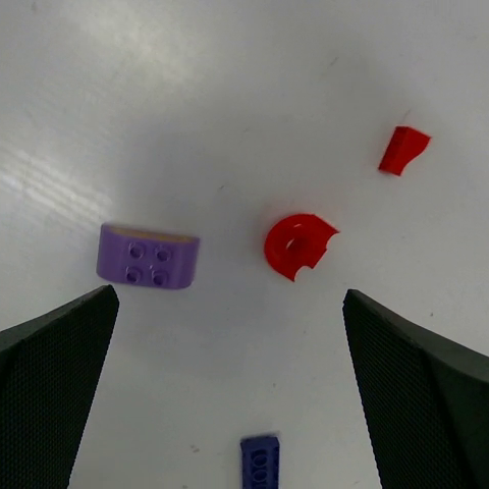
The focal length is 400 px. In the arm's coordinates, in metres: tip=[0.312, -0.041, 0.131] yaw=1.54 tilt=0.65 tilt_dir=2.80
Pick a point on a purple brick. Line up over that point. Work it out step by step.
Purple brick: pixel (136, 257)
Going straight down, the gripper lands at: (196, 226)
Error right in the image ≈ -0.039 m
Error up in the image ≈ -0.013 m
Image right, in the arm's axes = (cos(yaw), sin(yaw)) = (cos(1.54), sin(1.54)) = (0.031, 1.000)
Image up, in the arm's axes = (-sin(yaw), cos(yaw)) = (-1.000, 0.031)
Move = error right · image right + error up · image up = -0.039 · (0.031, 1.000) + (-0.013) · (-1.000, 0.031) = (0.012, -0.039) m
New position = tip + move = (0.312, -0.041) + (0.012, -0.039) = (0.324, -0.080) m
Length of the move = √(0.012² + (-0.039)²) = 0.041 m
Lined up before moving (within 0.02 m)? 0.041 ≥ 0.02, so no
